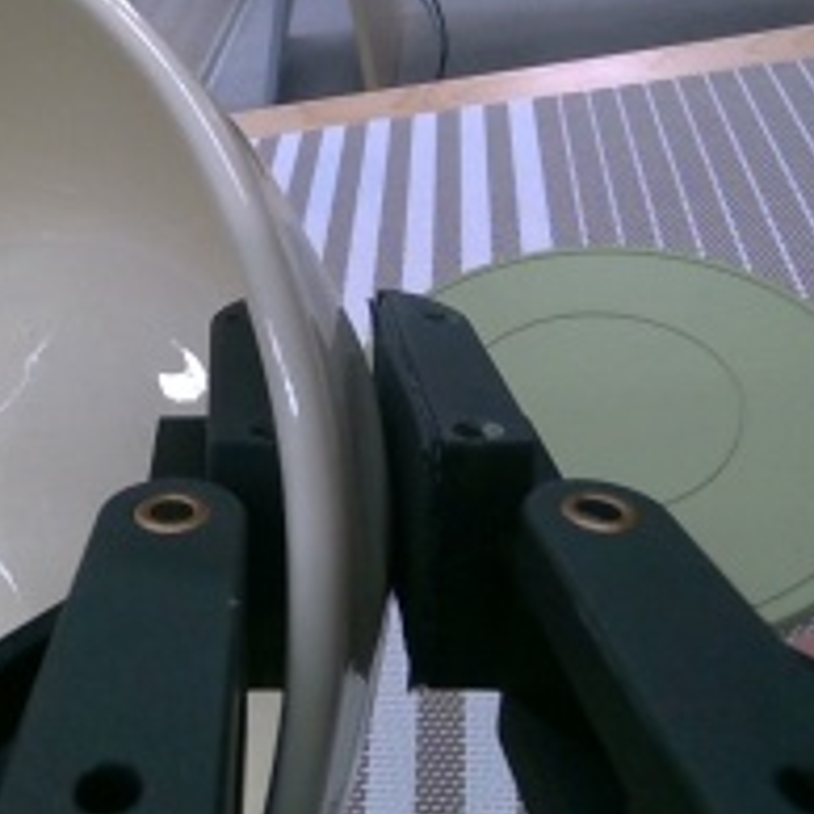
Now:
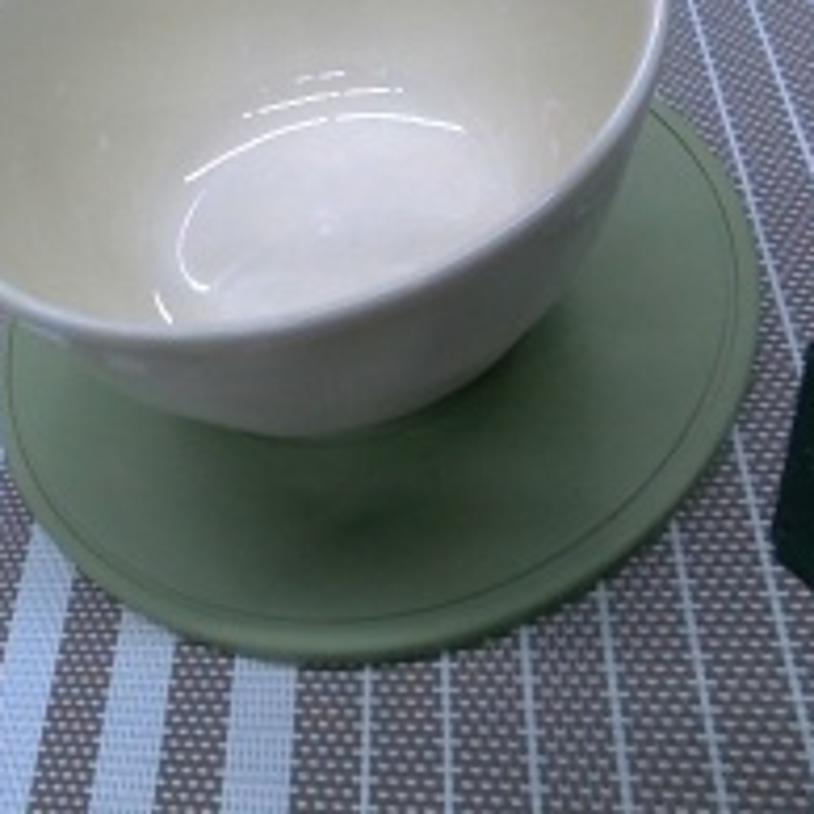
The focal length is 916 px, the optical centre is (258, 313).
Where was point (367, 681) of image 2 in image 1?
hidden
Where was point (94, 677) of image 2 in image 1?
hidden
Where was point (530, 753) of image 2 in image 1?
hidden
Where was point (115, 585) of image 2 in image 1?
hidden
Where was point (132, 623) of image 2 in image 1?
hidden
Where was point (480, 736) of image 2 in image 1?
hidden
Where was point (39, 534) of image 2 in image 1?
hidden
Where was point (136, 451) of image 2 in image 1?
hidden
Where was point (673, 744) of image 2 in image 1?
out of view
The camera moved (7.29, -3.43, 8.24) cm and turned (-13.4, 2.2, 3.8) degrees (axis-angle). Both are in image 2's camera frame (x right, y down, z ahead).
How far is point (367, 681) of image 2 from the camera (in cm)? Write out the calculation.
Same point in image 1: hidden, so can't triangulate
Depth ~ 15.1 cm
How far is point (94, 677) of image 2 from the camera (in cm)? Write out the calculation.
Same point in image 1: hidden, so can't triangulate
Depth ~ 16.4 cm
